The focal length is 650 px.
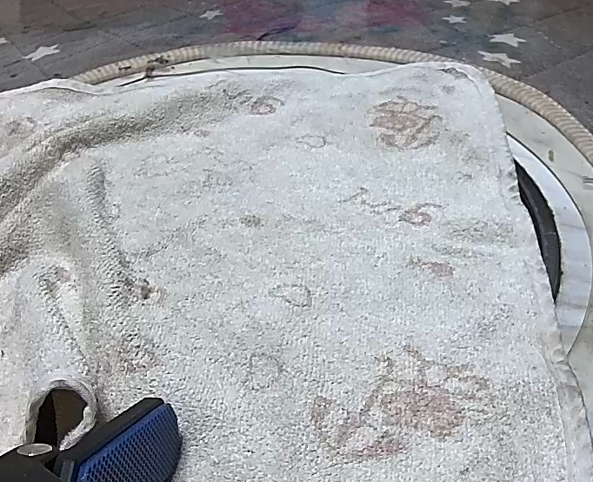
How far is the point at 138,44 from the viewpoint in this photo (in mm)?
440

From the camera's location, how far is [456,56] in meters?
0.395

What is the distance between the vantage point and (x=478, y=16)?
0.470 m

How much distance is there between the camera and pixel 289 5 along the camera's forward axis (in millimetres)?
504

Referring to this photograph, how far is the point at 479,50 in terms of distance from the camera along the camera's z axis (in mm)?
406

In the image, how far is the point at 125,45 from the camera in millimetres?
444

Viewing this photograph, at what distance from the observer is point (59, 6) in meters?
0.542

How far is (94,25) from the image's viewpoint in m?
0.487
